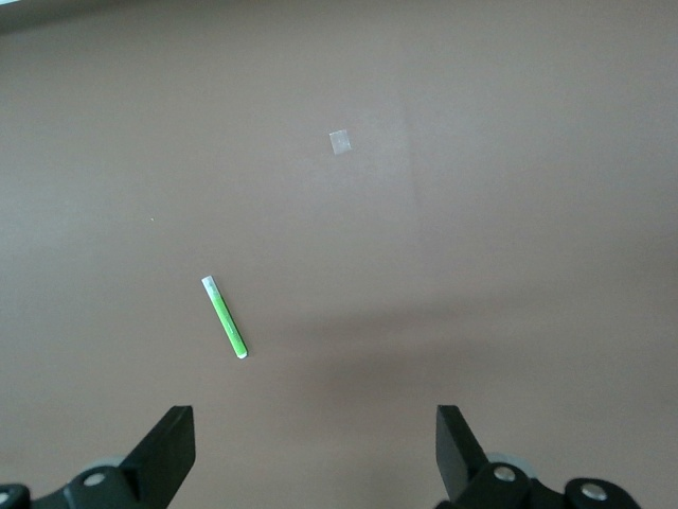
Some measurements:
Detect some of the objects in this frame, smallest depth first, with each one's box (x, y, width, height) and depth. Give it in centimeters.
- white tape piece: [329, 129, 23, 26]; 56.8 cm
- green marker: [201, 276, 47, 82]; 61.0 cm

